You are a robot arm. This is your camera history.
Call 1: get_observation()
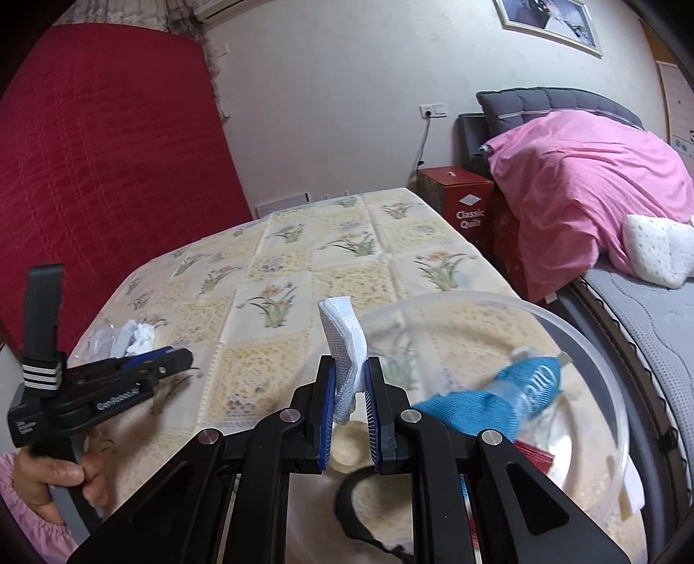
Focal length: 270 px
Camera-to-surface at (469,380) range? 0.17 meters
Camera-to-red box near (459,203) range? 1.18 meters
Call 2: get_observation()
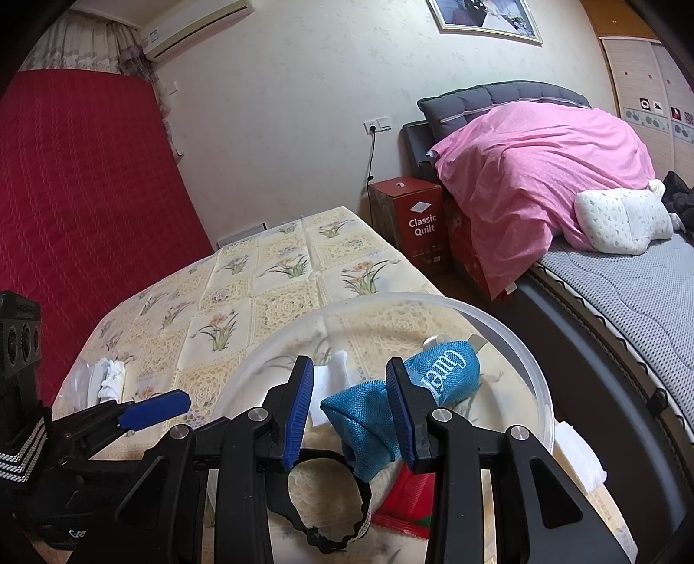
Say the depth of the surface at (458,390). 0.14 meters
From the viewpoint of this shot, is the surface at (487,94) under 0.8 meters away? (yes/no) no
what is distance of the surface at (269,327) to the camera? 0.29 meters
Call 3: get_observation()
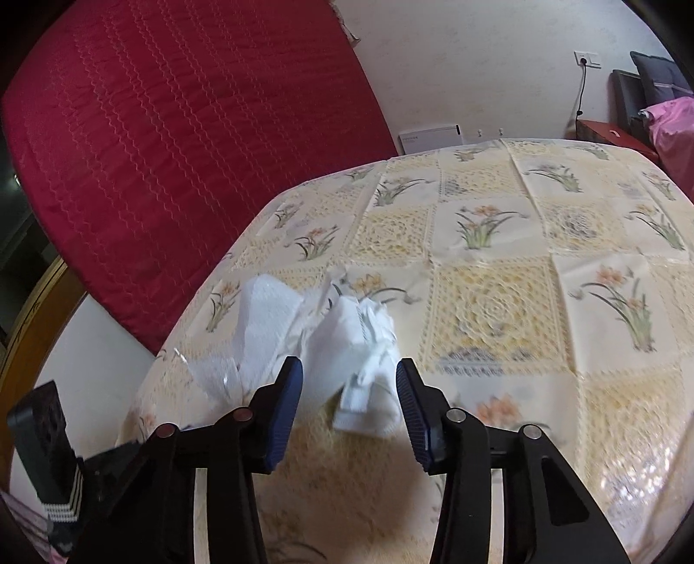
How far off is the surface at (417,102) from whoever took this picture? 1.26 meters
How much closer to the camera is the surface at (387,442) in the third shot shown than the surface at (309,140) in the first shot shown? 1.38 meters
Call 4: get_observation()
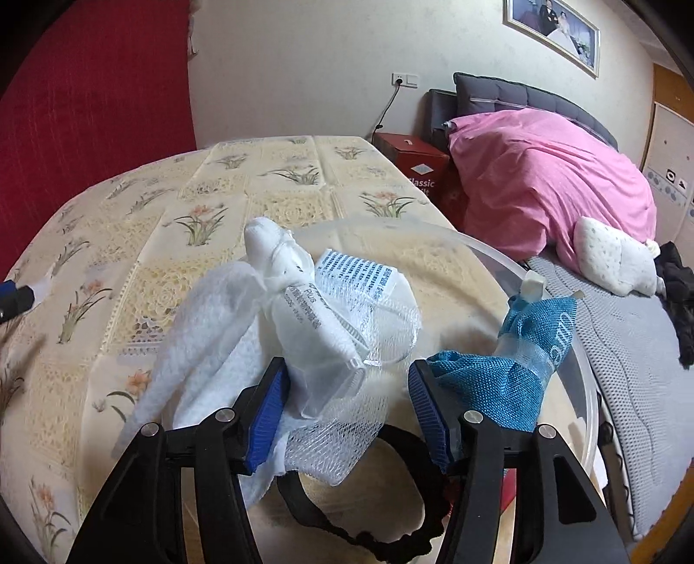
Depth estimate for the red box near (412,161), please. 1.15 meters
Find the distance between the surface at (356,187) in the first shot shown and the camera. 1.69 meters
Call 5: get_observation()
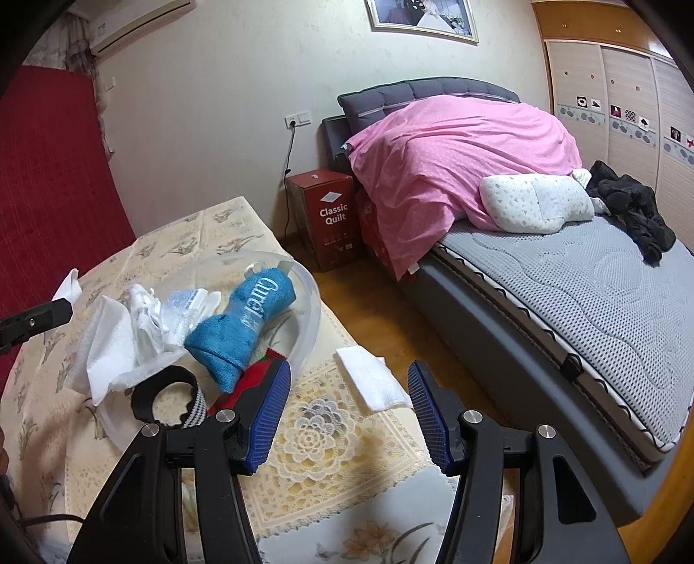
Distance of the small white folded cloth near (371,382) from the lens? 0.16 meters
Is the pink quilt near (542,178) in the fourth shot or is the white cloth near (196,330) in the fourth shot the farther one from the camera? the pink quilt
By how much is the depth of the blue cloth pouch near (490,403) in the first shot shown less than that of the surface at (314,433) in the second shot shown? 0.06 meters
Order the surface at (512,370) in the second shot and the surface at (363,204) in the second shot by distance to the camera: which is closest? the surface at (512,370) in the second shot
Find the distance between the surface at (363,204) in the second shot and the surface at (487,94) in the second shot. 1.18 meters
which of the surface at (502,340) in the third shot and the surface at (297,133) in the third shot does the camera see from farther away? the surface at (297,133) in the third shot
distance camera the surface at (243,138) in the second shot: 1.44 meters
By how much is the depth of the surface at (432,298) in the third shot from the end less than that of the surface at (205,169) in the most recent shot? 1.27 meters
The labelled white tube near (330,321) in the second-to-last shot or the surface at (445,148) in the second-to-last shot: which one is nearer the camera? the labelled white tube near (330,321) in the second-to-last shot
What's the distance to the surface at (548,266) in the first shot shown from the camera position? 0.75 meters
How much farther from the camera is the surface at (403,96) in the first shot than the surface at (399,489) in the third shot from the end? 1.18 meters
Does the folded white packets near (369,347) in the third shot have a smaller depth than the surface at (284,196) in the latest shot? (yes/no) yes
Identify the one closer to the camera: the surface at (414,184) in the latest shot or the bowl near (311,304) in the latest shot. the bowl near (311,304) in the latest shot
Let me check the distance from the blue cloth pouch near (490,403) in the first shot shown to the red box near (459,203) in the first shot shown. 1.27 meters
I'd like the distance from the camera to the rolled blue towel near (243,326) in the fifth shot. 0.17 meters
